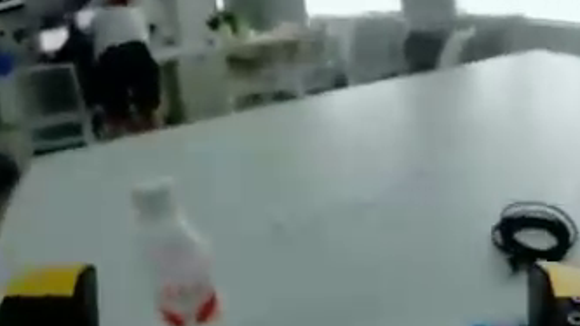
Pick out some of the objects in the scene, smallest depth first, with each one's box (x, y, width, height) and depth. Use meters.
black cable coil: [491, 202, 87, 70]; 0.409 m
white chair: [437, 28, 38, 42]; 1.507 m
white chair: [10, 65, 84, 88]; 1.923 m

